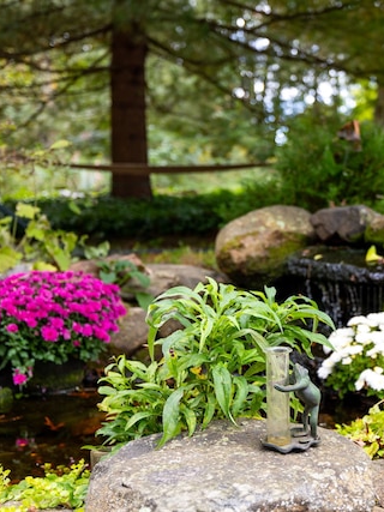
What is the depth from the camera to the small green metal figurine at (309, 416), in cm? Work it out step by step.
Opposite edges: (299, 363), (284, 453)
Actual size across the view: about 30.2 cm
Size in the image = sqrt((299 - 284)^2 + (453 - 363)^2) = 91 px
Focal length: about 720 px
Distance = focal length * actual size / size in the image = 720 * 30.2 / 91 = 238.9 cm
